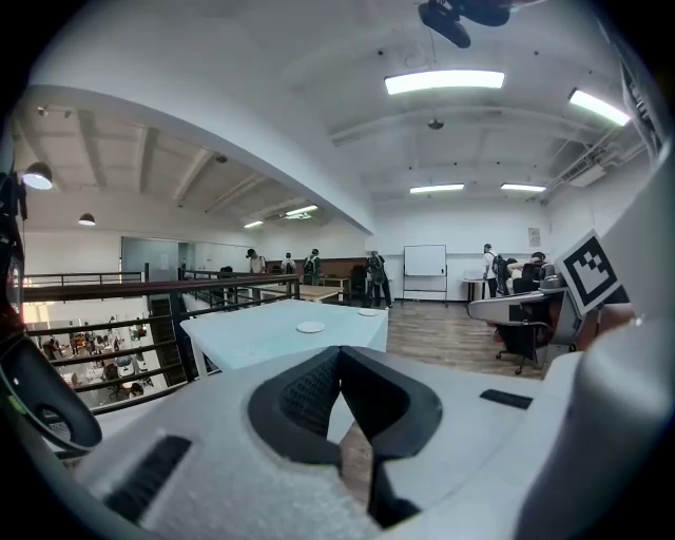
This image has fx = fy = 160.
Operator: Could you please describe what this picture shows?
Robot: A wide-angle view past a gripper shows a light-coloured table with two white round items on it, in a large room where several people stand in the background near a whiteboard and a railing overlooks a lower floor.
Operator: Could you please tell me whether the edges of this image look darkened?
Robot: Yes, the corners are dark, as is common with a fisheye lens.
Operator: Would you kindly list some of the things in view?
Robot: Tables, white discs, whiteboard, people, railing, chairs, ceiling lights, gripper
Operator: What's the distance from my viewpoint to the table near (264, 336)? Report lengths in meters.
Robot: 0.69
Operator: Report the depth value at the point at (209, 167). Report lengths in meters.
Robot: 2.97
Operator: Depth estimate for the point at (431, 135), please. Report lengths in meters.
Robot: 2.14
